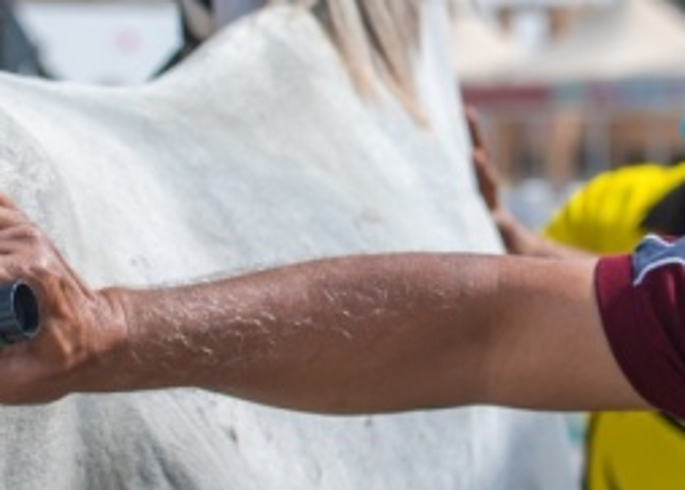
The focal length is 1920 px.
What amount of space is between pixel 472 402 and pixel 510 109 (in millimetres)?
15329

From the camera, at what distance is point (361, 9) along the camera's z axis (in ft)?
9.92

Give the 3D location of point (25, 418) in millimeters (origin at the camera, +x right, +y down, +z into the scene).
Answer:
(-270, 147, 1679)

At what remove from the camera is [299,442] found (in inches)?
82.6

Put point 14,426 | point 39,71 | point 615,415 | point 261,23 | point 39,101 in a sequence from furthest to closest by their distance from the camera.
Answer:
point 39,71 > point 615,415 > point 261,23 > point 39,101 > point 14,426

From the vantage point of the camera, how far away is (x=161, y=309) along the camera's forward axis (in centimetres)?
179

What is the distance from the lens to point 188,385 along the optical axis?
1816mm

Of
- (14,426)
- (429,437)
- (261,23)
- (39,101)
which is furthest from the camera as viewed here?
(261,23)

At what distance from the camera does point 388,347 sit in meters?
2.01

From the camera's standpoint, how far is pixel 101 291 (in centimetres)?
175

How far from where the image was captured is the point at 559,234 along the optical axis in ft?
12.2

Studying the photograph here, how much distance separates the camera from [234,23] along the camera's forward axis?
3003 millimetres

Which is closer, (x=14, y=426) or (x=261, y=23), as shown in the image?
(x=14, y=426)

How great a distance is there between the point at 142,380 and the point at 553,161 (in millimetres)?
15833

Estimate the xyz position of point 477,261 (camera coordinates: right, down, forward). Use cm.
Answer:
(15, 2, 211)

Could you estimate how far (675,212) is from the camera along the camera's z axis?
11.5ft

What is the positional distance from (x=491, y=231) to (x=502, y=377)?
91cm

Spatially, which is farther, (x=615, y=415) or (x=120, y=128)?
(x=615, y=415)

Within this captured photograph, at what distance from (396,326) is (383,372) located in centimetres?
5

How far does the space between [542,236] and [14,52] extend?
280 centimetres

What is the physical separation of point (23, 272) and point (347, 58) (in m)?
1.40

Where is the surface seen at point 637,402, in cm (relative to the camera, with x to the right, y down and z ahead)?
(33, 18, 214)

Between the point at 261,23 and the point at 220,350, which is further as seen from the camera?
the point at 261,23
